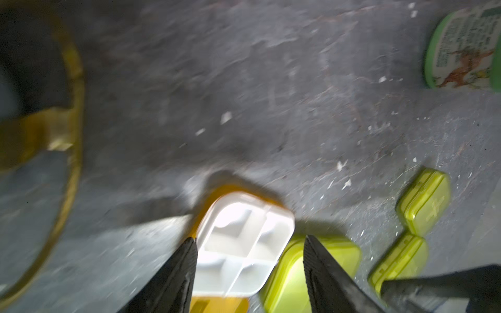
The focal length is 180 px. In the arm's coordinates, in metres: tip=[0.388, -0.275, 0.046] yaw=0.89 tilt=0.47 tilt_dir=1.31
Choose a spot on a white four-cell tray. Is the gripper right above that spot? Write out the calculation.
White four-cell tray: pixel (246, 228)
Where the gripper would land: (238, 227)
Error right in the picture ~ 0.005 m
Error up in the picture ~ -0.001 m
Picture right, in the arm's axes = (cos(yaw), sin(yaw)) = (cos(0.89), sin(0.89)) = (0.629, 0.777)
Picture up, in the arm's axes = (-sin(yaw), cos(yaw)) = (-0.777, 0.629)
Move = error right * picture right + error up * picture up = 0.005 * (0.629, 0.777) + (-0.001) * (-0.777, 0.629) = (0.004, 0.003) m
Goal = tip + move = (0.388, -0.275) + (0.004, 0.003) = (0.392, -0.272) m
Length of the move = sqrt(0.004**2 + 0.003**2) = 0.005 m
Lined up (within 0.02 m)? 0.005 < 0.02, so yes
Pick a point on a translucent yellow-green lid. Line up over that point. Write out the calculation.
Translucent yellow-green lid: pixel (423, 203)
Where the gripper would land: (238, 227)
Error right in the picture ~ 0.220 m
Error up in the picture ~ -0.038 m (measured parallel to the ground, though from here the point appears above the landing spot)
Picture right, in the arm's axes = (cos(yaw), sin(yaw)) = (cos(0.89), sin(0.89)) = (0.629, 0.777)
Picture up, in the arm's axes = (-sin(yaw), cos(yaw)) = (-0.777, 0.629)
Move = error right * picture right + error up * picture up = 0.220 * (0.629, 0.777) + (-0.038) * (-0.777, 0.629) = (0.168, 0.147) m
Goal = tip + move = (0.388, -0.275) + (0.168, 0.147) = (0.556, -0.128) m
Length of the move = sqrt(0.168**2 + 0.147**2) = 0.223 m
Lined up before the move (within 0.02 m)? 0.223 >= 0.02, so no
